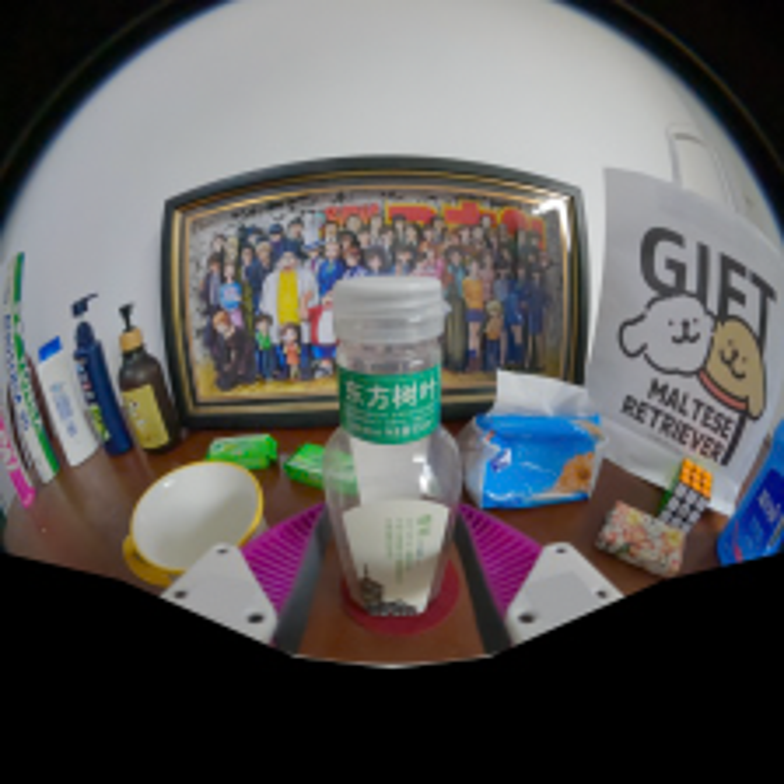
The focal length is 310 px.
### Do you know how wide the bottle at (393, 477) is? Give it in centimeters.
5.0

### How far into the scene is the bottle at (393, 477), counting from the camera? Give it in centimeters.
10.8

